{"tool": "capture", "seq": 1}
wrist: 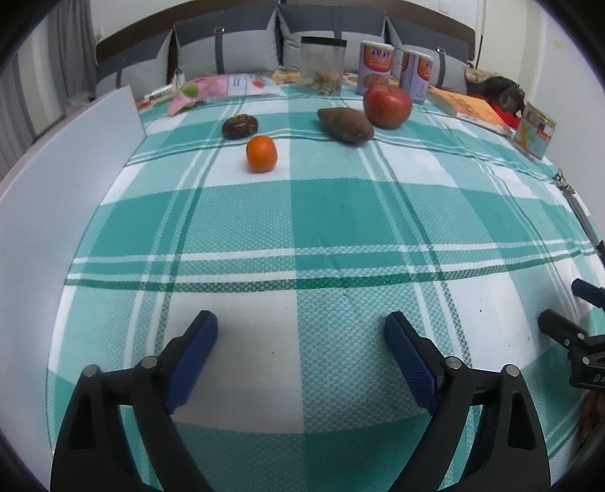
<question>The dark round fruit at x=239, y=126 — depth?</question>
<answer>23.4 centimetres</answer>
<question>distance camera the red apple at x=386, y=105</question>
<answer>23.5 centimetres</answer>
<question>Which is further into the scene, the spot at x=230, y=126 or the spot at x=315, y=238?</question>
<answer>the spot at x=230, y=126</answer>
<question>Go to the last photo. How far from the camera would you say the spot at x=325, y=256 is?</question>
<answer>14.2 centimetres</answer>
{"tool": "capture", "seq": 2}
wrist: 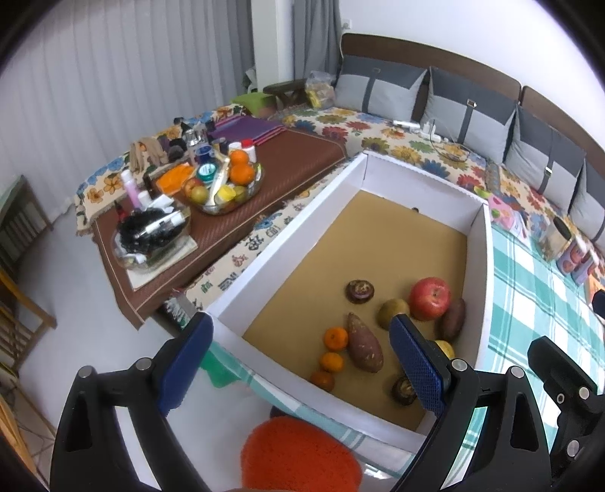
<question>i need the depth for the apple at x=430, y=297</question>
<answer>29.8 centimetres</answer>
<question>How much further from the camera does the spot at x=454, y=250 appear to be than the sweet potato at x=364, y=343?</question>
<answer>14.4 centimetres</answer>
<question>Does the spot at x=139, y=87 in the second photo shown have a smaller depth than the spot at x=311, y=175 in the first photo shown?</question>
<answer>nope</answer>
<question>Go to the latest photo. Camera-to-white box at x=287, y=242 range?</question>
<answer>32.4 centimetres</answer>
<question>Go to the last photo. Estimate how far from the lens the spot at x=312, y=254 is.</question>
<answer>41.8 centimetres</answer>
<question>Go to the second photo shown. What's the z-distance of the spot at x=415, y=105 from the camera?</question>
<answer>111.2 centimetres</answer>
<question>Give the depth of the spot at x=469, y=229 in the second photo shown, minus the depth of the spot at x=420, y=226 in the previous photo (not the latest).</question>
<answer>27.7 centimetres</answer>
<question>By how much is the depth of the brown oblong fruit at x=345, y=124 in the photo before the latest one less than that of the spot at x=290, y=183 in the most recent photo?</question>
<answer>50.9 centimetres</answer>
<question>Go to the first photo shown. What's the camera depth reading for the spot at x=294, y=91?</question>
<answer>37.1 centimetres</answer>
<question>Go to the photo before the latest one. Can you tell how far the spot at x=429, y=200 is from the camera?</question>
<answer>17.7 centimetres</answer>
